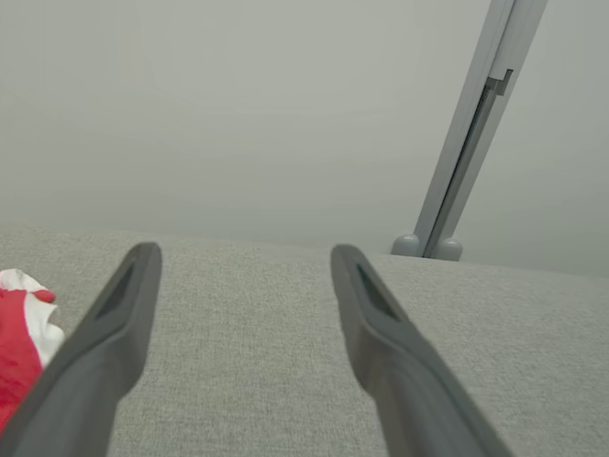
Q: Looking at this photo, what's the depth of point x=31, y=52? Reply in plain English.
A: 55.8 centimeters from the camera.
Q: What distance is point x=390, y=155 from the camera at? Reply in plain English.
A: Depth: 67.2 centimeters.
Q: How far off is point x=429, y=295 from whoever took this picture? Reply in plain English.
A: Point x=429, y=295 sits about 36.5 centimeters away.
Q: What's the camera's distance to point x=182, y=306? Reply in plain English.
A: Around 30.3 centimeters.
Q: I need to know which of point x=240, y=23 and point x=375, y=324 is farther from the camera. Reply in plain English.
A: That's point x=240, y=23.
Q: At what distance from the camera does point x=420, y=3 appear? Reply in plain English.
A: It's roughly 57.2 centimeters from the lens.
